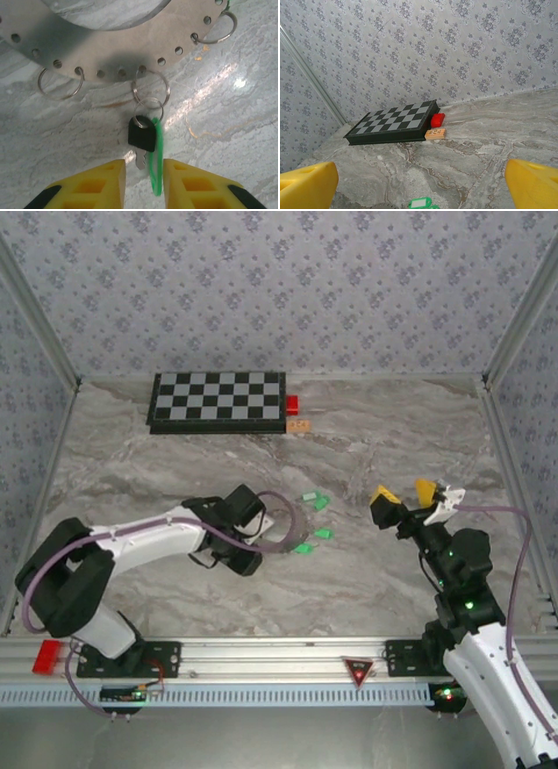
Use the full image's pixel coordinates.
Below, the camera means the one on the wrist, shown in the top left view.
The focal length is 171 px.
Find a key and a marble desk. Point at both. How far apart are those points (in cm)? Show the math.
Key: pixel (142, 138), depth ≈ 10.7 cm
Marble desk: pixel (243, 130), depth ≈ 12.1 cm
Difference in the image plane ≈ 7.3 cm
Depth difference = 12.1 − 10.7 = 1.4 cm
Straight-line distance = √(difference in the image plane² + depth difference²) = √(7.3² + 1.4²) = 7.4 cm
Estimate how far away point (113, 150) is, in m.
0.110
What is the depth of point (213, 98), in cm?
11.2
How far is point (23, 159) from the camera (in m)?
0.103
